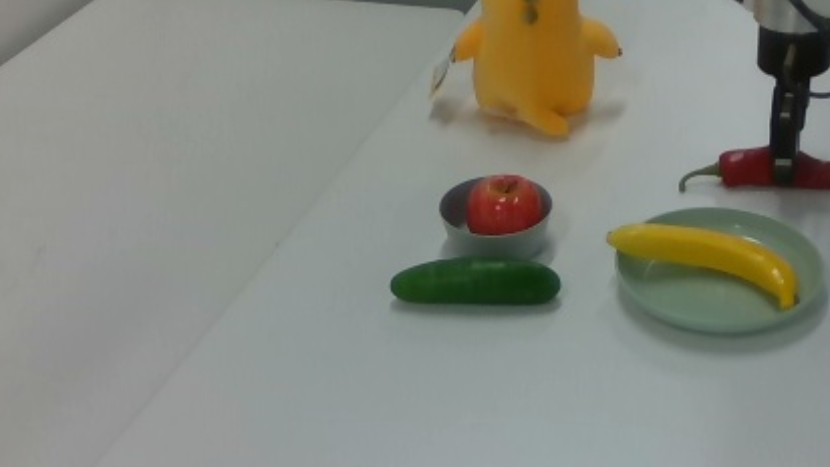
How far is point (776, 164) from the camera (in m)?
1.295
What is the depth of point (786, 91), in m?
1.244
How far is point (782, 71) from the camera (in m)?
1.234
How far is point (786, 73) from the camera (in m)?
1.233
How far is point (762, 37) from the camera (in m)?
1.235
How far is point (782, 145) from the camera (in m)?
1.277
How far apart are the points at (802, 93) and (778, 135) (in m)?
0.056
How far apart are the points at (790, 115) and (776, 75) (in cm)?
4.5
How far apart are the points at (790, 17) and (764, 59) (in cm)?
6.4
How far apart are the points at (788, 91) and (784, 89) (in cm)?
0.5
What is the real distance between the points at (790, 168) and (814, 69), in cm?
11.6
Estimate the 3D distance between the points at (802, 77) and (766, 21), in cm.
7.1
